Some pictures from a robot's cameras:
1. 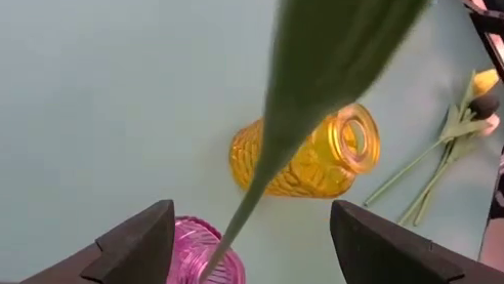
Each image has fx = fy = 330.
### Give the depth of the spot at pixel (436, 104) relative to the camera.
Roughly 49.9 centimeters.

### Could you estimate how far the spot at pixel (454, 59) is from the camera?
About 55.5 centimeters.

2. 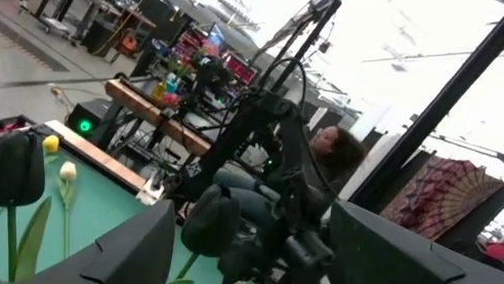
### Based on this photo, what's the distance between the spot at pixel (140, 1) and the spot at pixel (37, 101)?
I get 294.4 centimeters.

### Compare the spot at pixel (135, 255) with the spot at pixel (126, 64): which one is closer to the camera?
I'd say the spot at pixel (135, 255).

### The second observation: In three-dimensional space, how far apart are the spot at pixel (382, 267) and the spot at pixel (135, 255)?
Approximately 5.6 centimeters.

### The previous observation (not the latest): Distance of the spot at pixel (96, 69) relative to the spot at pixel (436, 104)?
The distance is about 46.2 centimeters.

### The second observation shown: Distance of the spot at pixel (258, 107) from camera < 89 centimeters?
yep

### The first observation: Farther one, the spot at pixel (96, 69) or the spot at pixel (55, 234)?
My answer is the spot at pixel (96, 69).

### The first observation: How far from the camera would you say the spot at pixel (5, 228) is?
Around 17.4 centimeters.

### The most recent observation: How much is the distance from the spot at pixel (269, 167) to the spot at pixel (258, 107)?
roughly 133.5 centimeters

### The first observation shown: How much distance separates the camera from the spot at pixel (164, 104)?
About 24.9 centimeters from the camera.

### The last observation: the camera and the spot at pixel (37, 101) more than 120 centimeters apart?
yep

